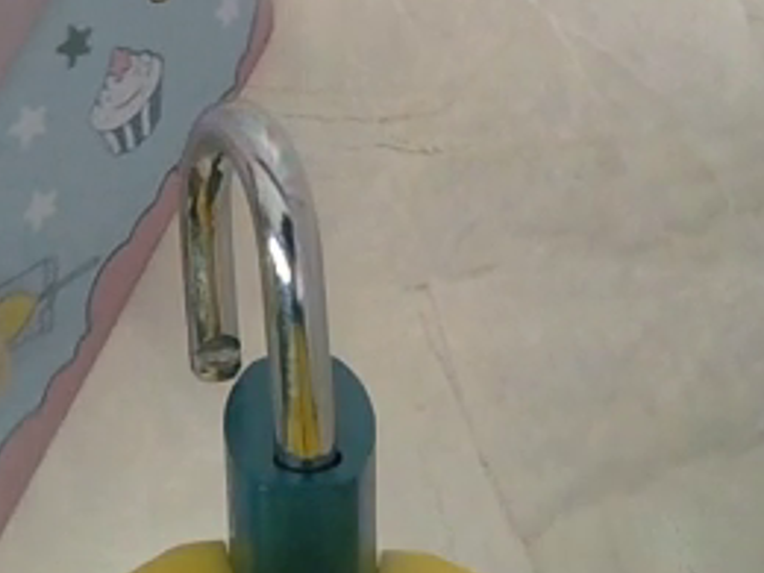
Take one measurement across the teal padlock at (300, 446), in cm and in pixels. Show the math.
Physical span ≈ 1.1 cm
Edge pixels: (228, 461), (375, 431)
Apparent span = √((375 - 228)² + (461 - 431)²) = 150 px
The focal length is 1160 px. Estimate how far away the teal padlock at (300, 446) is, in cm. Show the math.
Depth = focal length × physical span / apparent span = 1160 × 1.1 / 150 = 8.5 cm
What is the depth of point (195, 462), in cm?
19.2
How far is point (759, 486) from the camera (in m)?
0.160
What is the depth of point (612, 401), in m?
0.171
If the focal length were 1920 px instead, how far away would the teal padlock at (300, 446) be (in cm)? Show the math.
Depth = focal length × physical span / apparent span = 1920 × 1.1 / 150 = 14.1 cm
